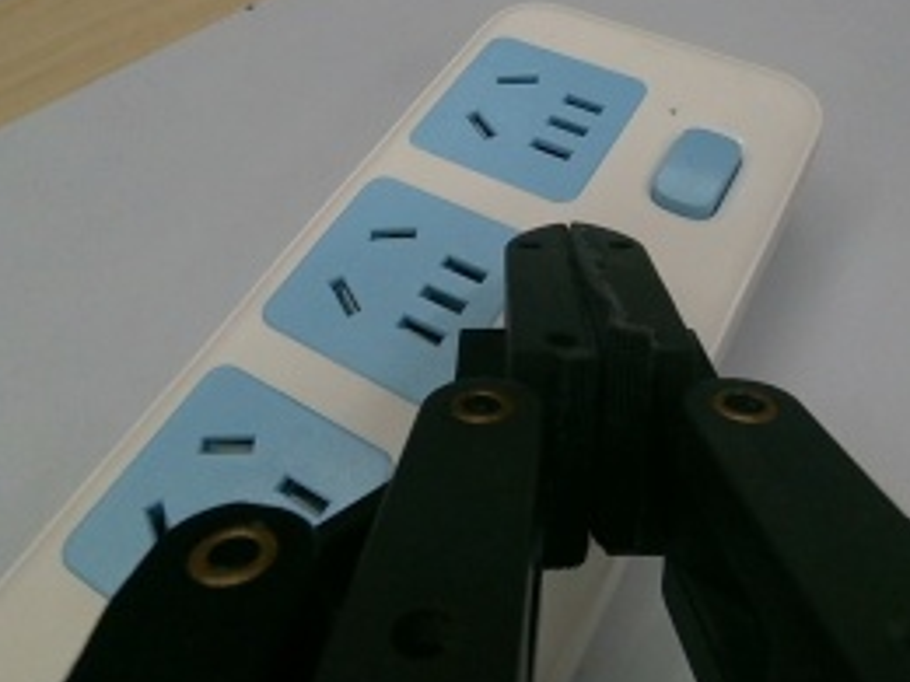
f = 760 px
What would you say the width of the small blue switch is? -> 13 mm.
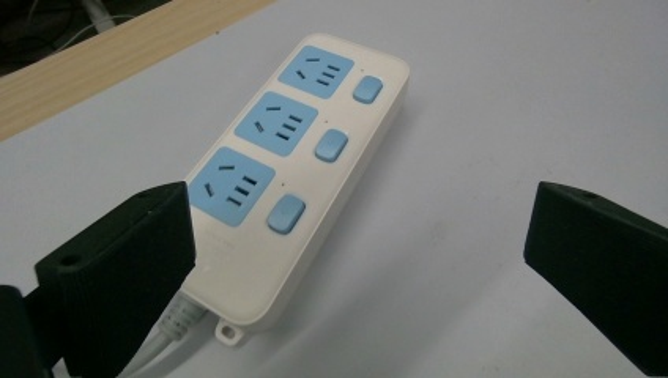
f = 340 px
What would you say the width of the power strip is? -> 73 mm.
